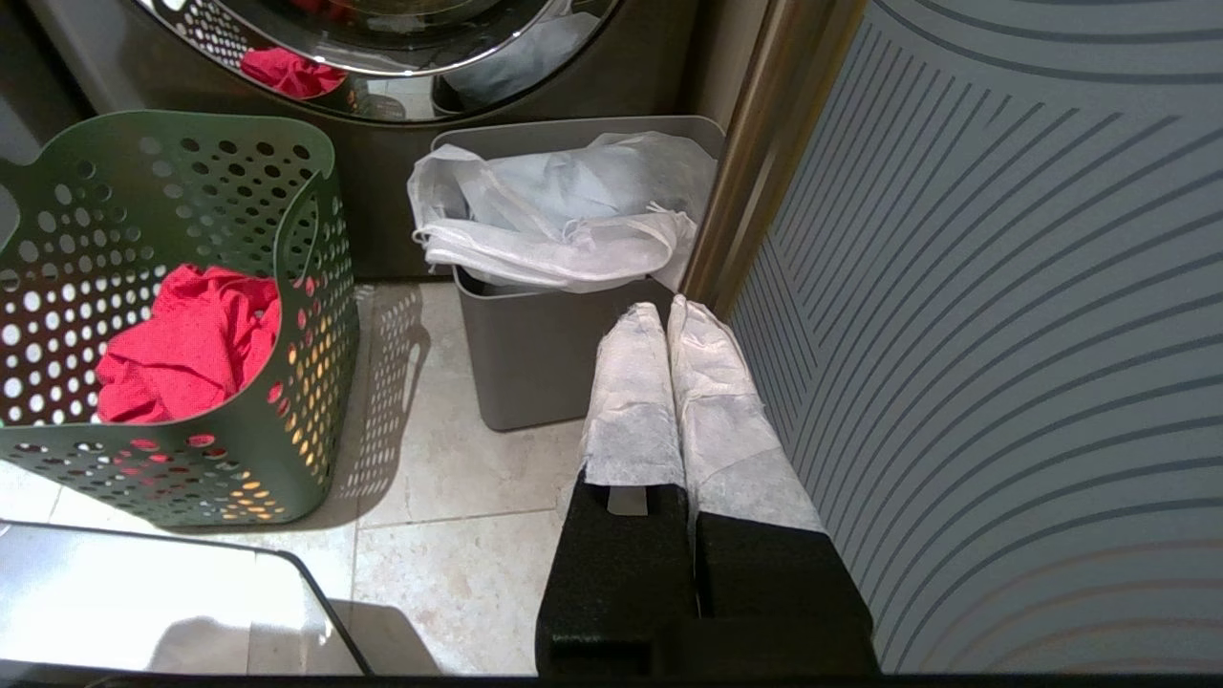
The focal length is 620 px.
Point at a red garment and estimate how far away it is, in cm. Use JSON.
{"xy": [278, 68], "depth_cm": 65.5}
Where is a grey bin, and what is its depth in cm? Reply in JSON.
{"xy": [537, 331], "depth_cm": 63.9}
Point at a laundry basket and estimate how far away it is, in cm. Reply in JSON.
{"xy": [155, 192], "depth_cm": 70.2}
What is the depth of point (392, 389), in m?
0.84
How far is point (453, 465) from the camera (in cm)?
78.3
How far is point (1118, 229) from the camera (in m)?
0.21
